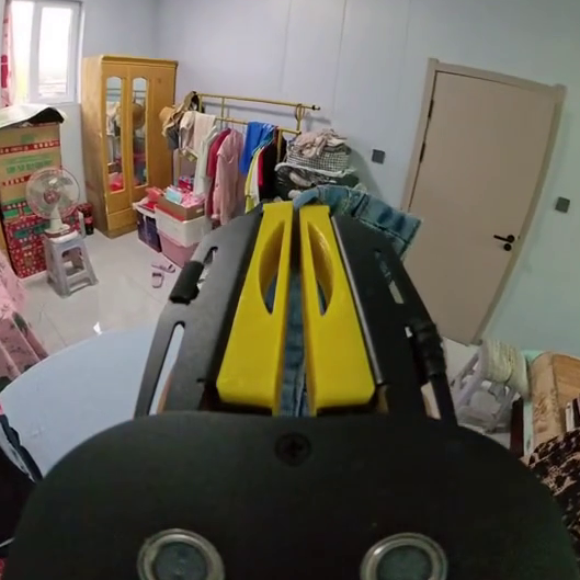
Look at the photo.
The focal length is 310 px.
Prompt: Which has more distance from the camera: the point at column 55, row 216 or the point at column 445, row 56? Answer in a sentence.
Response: It's the point at column 55, row 216.

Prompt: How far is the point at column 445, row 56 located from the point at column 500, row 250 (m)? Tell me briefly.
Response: Close to 1.69 m.

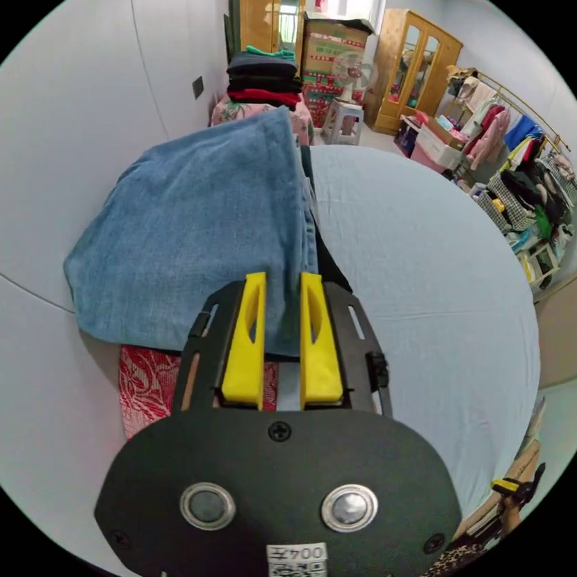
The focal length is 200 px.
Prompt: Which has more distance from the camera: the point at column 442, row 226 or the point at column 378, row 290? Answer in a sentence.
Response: It's the point at column 442, row 226.

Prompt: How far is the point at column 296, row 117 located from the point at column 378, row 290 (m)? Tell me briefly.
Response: Close to 1.13 m.

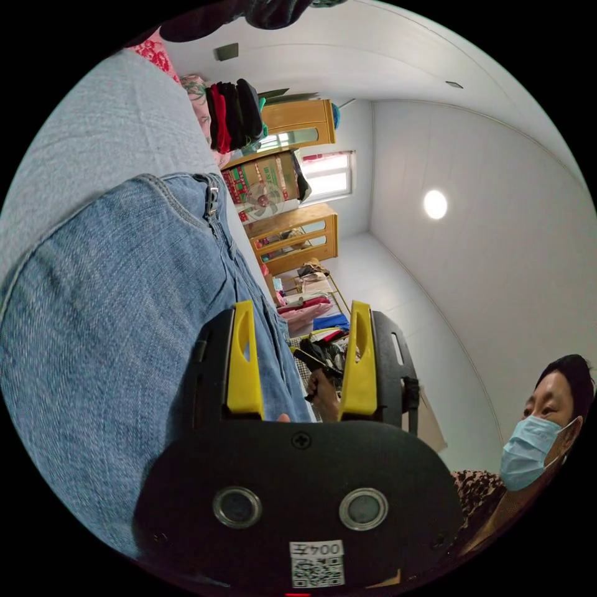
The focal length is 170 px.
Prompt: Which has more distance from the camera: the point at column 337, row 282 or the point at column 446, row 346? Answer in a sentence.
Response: It's the point at column 337, row 282.

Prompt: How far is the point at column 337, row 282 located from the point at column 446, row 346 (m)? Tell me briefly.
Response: Close to 2.43 m.

